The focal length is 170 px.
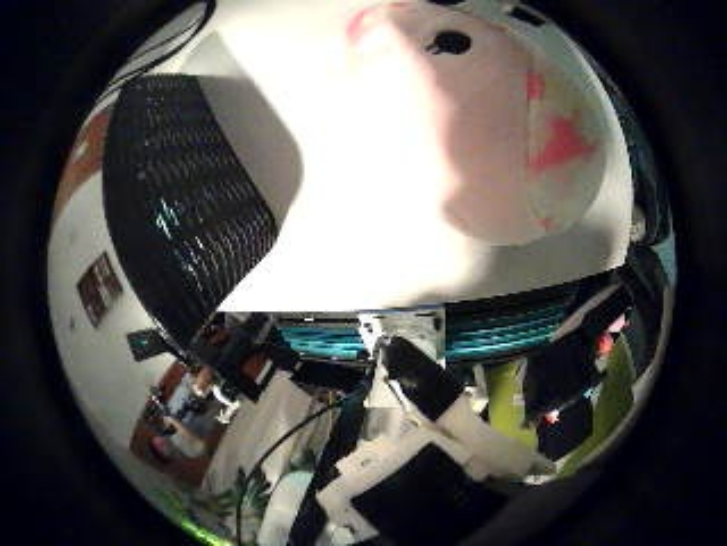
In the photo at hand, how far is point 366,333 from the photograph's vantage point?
0.28m

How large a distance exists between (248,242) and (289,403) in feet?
8.05

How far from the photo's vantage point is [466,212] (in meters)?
0.12

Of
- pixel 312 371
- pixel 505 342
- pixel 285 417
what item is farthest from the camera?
pixel 285 417

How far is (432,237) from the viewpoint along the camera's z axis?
13.7 centimetres

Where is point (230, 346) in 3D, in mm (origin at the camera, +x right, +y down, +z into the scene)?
(-586, 350, 612)

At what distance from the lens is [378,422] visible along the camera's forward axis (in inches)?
6.17

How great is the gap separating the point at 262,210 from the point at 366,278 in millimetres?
125

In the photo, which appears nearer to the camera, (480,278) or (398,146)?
(398,146)

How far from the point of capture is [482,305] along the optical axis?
0.677ft

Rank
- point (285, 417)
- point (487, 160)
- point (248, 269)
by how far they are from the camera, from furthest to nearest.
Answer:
point (285, 417), point (248, 269), point (487, 160)

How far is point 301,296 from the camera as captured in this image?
0.22 m

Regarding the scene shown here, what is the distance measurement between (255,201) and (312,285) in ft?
0.37

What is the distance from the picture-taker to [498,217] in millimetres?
112

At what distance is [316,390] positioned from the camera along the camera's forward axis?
1.24m

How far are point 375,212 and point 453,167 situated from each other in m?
0.07

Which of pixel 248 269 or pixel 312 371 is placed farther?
pixel 312 371

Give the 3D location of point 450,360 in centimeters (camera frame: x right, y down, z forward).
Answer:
(17.7, 18.0, 28.9)

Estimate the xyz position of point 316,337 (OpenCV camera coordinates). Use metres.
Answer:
(-0.096, 0.150, 0.355)

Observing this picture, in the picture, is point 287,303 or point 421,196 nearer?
point 421,196

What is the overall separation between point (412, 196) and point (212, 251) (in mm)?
150

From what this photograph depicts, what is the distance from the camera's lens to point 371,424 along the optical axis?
0.16m

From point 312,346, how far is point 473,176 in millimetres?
428
